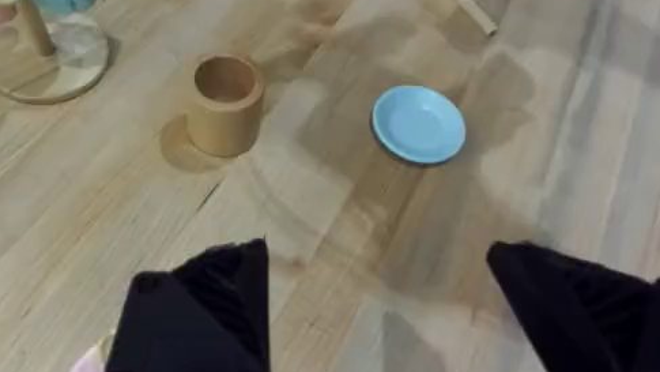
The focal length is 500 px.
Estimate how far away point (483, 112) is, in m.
0.440
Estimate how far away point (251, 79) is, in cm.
36.6
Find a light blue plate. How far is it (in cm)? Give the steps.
Position in the image: (417, 117)
Edge pixels: (373, 124), (464, 124)
Apparent size = 464 - 373 = 91 px
Actual size: about 7.9 cm
Depth = focal length * actual size / apparent size = 500 * 7.9 / 91 = 43.4 cm
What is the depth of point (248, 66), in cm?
36.3
